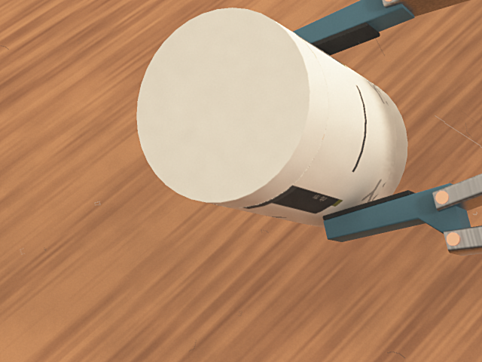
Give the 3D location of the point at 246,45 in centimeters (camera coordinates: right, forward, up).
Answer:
(0.2, 30.4, 4.4)

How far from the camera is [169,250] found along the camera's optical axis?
53.5 centimetres

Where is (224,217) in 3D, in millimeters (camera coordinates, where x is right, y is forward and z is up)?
(-10, 549, -21)

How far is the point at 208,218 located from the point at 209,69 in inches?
9.71

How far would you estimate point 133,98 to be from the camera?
23.77 inches

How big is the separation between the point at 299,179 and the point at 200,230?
24.3 cm

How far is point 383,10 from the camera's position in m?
0.35

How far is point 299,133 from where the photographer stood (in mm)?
291

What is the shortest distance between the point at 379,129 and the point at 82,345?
0.23m

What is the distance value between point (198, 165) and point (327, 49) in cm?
9.0

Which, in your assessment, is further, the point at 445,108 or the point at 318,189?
the point at 445,108

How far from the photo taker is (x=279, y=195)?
12.16 inches

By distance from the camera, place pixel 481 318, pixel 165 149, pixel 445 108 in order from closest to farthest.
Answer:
1. pixel 165 149
2. pixel 481 318
3. pixel 445 108

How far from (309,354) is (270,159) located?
0.745 ft

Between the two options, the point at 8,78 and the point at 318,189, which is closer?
the point at 318,189

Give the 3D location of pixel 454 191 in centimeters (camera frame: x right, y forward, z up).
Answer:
(7.4, 32.6, -0.4)

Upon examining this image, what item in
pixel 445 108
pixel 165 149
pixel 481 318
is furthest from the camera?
pixel 445 108

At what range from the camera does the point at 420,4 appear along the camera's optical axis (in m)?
0.35

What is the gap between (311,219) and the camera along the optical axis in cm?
35.6

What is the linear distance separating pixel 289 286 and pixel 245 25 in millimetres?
244

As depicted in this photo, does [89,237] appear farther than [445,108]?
No

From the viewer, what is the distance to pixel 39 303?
1.683 feet

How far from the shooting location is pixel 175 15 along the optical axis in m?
0.65
